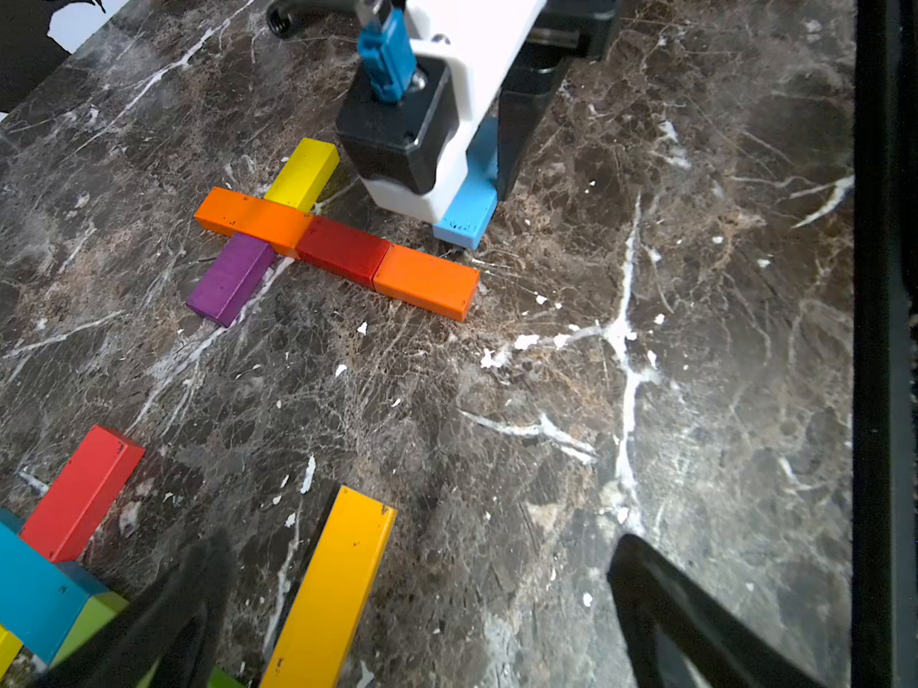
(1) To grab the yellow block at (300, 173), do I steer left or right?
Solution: Left
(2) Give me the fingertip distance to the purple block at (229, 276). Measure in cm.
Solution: About 21.8 cm
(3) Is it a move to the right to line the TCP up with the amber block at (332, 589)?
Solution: No
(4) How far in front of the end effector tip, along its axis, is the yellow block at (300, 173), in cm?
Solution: About 24.2 cm
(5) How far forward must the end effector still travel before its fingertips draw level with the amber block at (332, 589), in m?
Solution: About 0.045 m
